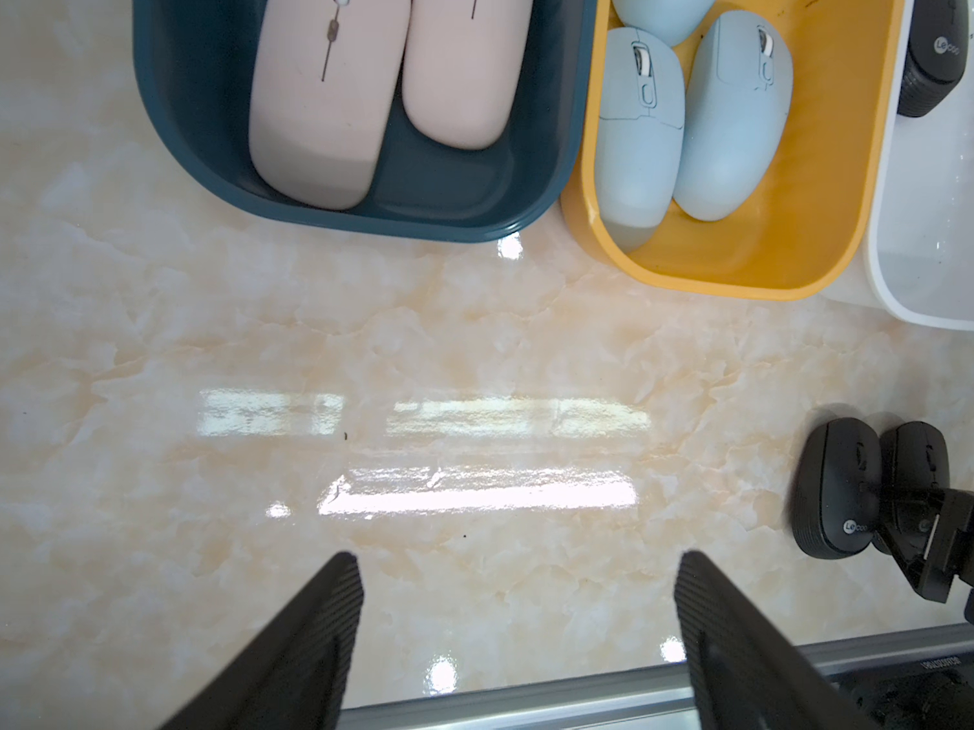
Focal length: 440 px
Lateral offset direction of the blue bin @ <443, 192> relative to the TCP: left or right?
Confirmed: left.
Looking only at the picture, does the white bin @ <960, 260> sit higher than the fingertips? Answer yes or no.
Yes.
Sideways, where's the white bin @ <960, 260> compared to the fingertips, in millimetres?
Looks like 320 mm to the right.
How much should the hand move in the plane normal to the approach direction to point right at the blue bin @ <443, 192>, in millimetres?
Move the gripper 43 mm to the left and 45 mm up.
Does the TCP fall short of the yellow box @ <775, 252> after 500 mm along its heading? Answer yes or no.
no
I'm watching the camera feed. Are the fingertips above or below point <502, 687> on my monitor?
The fingertips appear above point <502, 687> in the photo.
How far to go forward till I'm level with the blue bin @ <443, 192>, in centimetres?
About 18.2 cm, forward only.
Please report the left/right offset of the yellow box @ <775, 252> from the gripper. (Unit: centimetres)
Approximately 15.7 cm to the right.
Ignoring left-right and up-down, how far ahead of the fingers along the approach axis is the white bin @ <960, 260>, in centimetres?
It's 24.3 cm.
